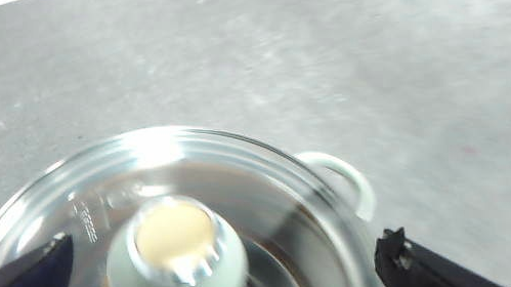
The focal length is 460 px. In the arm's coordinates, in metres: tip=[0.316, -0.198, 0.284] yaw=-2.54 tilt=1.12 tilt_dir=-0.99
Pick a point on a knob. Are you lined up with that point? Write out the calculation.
Knob: pixel (175, 255)
Going straight down, the gripper lands: below the picture
Offset right in the picture ≈ -0.021 m
Offset up in the picture ≈ 0.041 m
Picture right, in the arm's axes = (cos(yaw), sin(yaw)) = (cos(-2.54), sin(-2.54)) = (-0.824, -0.566)
Picture up, in the arm's axes = (-sin(yaw), cos(yaw)) = (0.566, -0.824)
Move = offset right * picture right + offset up * picture up = -0.021 * (-0.824, -0.566) + 0.041 * (0.566, -0.824) = (0.041, -0.022) m
Target = tip + move = (0.316, -0.198) + (0.041, -0.022) = (0.357, -0.220) m
Distance to move = sqrt(0.041^2 + (-0.022)^2) = 0.047 m
Lined up (within 0.02 m)? 0.047 >= 0.02, so no
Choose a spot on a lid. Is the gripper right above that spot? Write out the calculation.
Lid: pixel (301, 245)
Going straight down, the gripper lands: below the picture
Offset right in the picture ≈ 0.059 m
Offset up in the picture ≈ 0.107 m
Picture right, in the arm's axes = (cos(yaw), sin(yaw)) = (cos(-2.54), sin(-2.54)) = (-0.824, -0.566)
Picture up, in the arm's axes = (-sin(yaw), cos(yaw)) = (0.566, -0.824)
Move = offset right * picture right + offset up * picture up = 0.059 * (-0.824, -0.566) + 0.107 * (0.566, -0.824) = (0.012, -0.122) m
Target = tip + move = (0.316, -0.198) + (0.012, -0.122) = (0.328, -0.320) m
Distance to move = sqrt(0.012^2 + (-0.122)^2) = 0.123 m
Lined up (within 0.02 m)? 0.123 >= 0.02, so no
